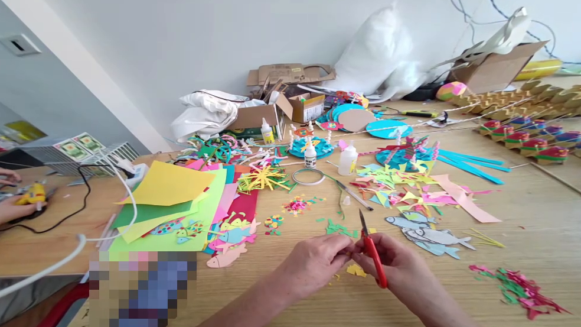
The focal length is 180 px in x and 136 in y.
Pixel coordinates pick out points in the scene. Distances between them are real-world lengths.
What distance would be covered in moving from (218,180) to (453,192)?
0.58m

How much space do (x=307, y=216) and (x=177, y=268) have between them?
288 mm

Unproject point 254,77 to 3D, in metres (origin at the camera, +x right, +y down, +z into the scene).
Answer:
(-0.179, -0.549, 0.955)

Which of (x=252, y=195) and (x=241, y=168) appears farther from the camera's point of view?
(x=241, y=168)

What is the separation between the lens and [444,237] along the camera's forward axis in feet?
1.10

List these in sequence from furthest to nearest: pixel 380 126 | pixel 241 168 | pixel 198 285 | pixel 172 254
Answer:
1. pixel 380 126
2. pixel 241 168
3. pixel 172 254
4. pixel 198 285

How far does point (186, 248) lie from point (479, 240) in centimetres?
53.4

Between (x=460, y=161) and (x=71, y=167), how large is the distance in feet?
4.00

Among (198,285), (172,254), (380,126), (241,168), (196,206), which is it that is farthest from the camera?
(380,126)

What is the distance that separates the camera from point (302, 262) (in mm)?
206

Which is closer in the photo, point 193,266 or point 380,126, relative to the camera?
point 193,266

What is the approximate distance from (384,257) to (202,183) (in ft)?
1.57

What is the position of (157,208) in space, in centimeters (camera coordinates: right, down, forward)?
(-34.7, 15.4, 44.1)

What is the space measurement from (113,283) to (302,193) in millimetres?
428

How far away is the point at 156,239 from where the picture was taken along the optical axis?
1.186 ft

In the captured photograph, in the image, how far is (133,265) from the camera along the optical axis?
28.7 centimetres

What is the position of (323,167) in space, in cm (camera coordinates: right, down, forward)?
(9.6, 1.9, 55.5)

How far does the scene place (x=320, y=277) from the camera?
0.653ft

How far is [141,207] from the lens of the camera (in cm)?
44.4

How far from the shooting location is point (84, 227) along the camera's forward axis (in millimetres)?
420

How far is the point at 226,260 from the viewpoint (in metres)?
0.32

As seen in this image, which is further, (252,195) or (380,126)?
(380,126)

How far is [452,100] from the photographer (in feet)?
2.98
